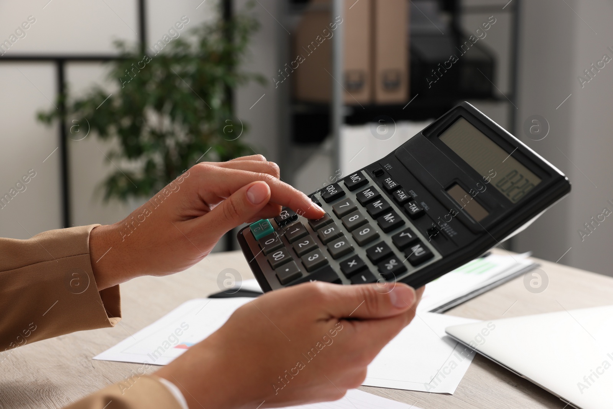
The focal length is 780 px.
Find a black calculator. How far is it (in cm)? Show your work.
Pixel: (412, 209)
Endpoints: (250, 266), (549, 163)
Apparent span = sqrt((549 - 250)**2 + (266 - 163)**2) = 316 px
Physical span ~ 17.5 cm
Depth = focal length * physical span / apparent span = 780 * 17.5 / 316 = 43.2 cm
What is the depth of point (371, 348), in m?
0.38
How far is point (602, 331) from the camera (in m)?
0.47
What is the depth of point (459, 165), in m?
0.45
